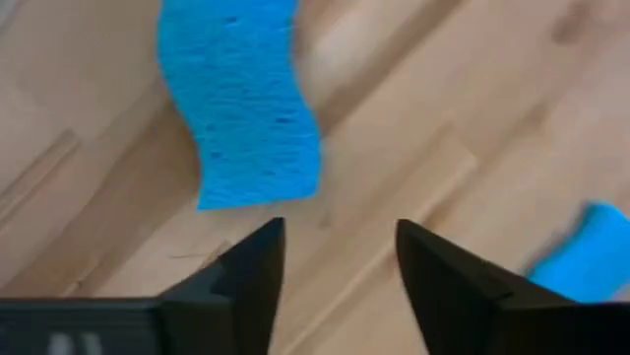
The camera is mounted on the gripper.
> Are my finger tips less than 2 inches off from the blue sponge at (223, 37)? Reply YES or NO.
NO
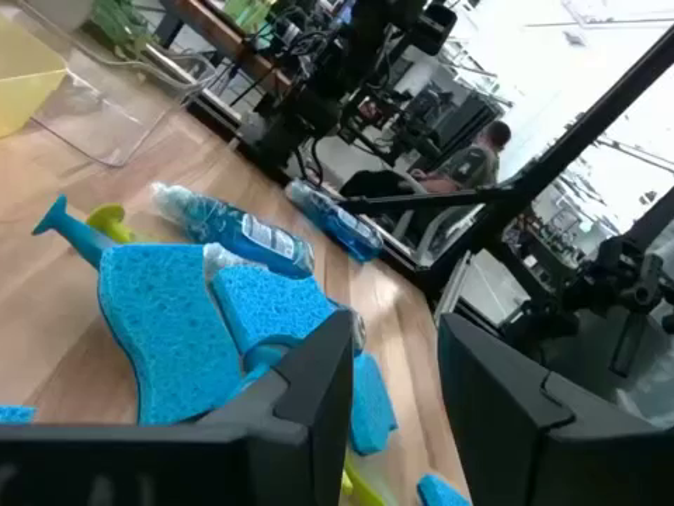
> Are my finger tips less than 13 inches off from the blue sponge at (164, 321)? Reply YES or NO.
YES
